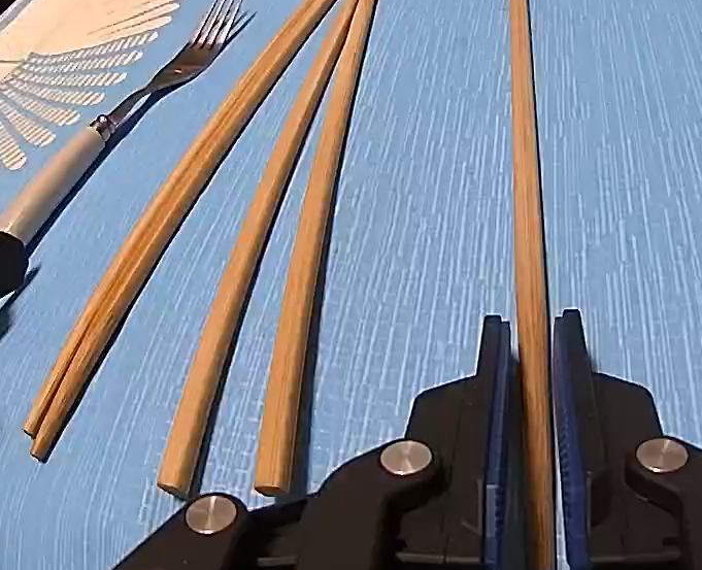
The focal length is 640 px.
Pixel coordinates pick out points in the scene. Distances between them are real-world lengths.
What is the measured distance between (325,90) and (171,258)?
7.9 cm

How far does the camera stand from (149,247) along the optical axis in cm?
17.6

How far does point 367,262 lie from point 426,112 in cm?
5.9

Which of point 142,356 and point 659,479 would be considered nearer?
point 659,479

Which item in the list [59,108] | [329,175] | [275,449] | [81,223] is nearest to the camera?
[275,449]

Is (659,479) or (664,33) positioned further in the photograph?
(664,33)

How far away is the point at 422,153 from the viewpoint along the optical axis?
17.5 cm

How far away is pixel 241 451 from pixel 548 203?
0.094 metres

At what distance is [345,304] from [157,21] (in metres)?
0.221

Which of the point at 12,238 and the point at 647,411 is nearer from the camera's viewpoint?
the point at 647,411

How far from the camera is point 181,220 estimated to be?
0.185 metres

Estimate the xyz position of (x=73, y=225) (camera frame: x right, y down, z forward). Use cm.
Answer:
(-9.7, -1.6, 20.3)

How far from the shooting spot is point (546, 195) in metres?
0.153

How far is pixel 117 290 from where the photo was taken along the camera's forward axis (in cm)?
16.7

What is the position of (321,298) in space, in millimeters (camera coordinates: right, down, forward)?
(-7, 3, 152)

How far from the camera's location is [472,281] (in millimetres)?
144

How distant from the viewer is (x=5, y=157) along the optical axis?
25.3cm

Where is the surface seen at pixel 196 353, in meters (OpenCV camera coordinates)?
(-0.037, 0.016, 0.146)

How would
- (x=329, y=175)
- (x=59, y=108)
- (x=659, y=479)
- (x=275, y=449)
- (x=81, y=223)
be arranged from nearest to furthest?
(x=659, y=479) < (x=275, y=449) < (x=329, y=175) < (x=81, y=223) < (x=59, y=108)

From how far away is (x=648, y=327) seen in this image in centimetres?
12.3

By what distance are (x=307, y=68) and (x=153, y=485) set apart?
0.496 feet

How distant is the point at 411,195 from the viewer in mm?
166
